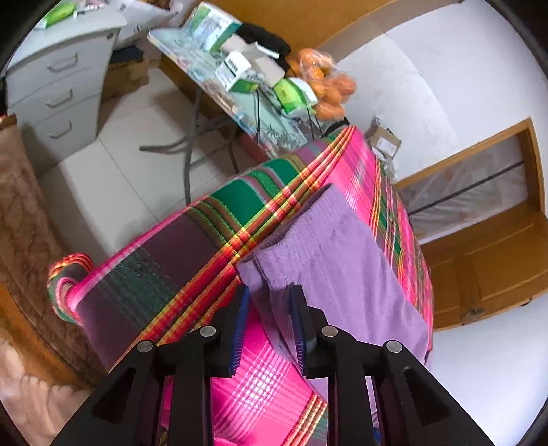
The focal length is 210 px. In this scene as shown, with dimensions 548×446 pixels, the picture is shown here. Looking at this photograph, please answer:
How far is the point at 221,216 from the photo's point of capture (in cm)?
15.1

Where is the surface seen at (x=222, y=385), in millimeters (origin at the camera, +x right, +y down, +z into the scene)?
(-32, 96, 108)

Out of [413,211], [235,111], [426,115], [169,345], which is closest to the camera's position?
[169,345]

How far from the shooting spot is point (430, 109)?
912 millimetres

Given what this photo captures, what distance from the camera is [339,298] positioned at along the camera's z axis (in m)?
0.177

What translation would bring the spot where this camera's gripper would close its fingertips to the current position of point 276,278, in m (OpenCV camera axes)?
(0.003, -0.006, 0.012)

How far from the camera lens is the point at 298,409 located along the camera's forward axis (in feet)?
0.438

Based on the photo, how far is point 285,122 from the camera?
1.716ft

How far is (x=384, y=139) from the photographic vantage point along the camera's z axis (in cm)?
111.3

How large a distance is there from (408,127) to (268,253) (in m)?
1.514

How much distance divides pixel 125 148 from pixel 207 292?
38.44 inches

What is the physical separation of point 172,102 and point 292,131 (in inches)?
36.69

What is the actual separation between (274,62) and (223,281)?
2.250 feet

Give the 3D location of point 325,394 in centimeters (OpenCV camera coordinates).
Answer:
(4.8, 14.3, 14.7)

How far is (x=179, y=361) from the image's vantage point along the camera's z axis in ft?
0.203

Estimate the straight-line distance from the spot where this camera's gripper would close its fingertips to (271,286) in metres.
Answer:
0.010

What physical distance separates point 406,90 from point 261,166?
1.440 metres

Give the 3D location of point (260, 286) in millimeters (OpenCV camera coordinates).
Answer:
(-9, 35, 143)

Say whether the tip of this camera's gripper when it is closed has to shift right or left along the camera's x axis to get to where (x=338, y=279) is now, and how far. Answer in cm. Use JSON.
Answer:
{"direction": "right", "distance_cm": 6.1}

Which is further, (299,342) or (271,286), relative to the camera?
(271,286)

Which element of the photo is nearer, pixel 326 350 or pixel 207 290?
pixel 326 350

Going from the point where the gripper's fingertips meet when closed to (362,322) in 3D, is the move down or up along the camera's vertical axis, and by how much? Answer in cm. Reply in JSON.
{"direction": "down", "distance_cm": 5.3}

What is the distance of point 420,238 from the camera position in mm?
1792

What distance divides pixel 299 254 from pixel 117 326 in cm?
13.6

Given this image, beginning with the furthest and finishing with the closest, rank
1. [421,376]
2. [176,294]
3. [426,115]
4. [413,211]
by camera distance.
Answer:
[413,211], [426,115], [176,294], [421,376]

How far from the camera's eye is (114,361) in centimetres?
7.4

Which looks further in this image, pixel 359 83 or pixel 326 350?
pixel 359 83
